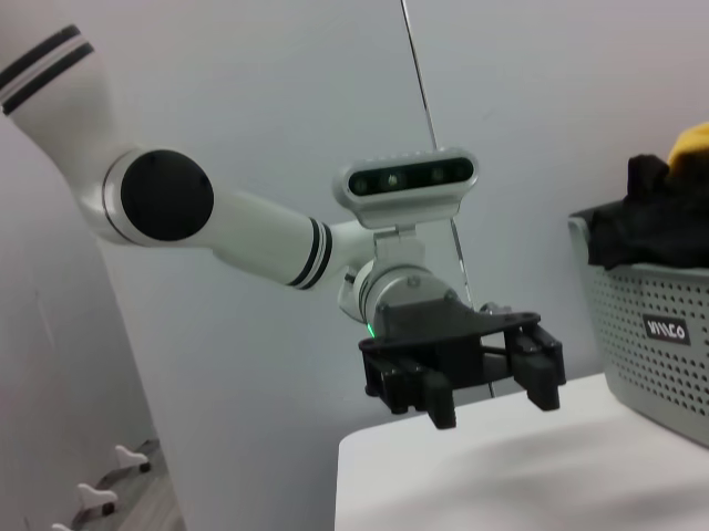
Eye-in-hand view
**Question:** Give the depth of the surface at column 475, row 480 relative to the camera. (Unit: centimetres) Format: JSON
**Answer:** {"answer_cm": 58.4}

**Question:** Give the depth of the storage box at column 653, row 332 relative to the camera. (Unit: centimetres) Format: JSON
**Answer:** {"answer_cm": 55.1}

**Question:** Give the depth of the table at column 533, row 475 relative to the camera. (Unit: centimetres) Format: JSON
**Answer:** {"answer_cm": 57.1}

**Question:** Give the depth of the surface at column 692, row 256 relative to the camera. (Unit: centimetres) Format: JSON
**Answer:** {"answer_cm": 48.6}

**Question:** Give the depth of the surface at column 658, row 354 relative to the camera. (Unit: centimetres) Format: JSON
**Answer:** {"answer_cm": 55.3}

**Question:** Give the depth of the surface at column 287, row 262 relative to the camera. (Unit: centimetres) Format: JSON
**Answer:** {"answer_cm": 51.5}

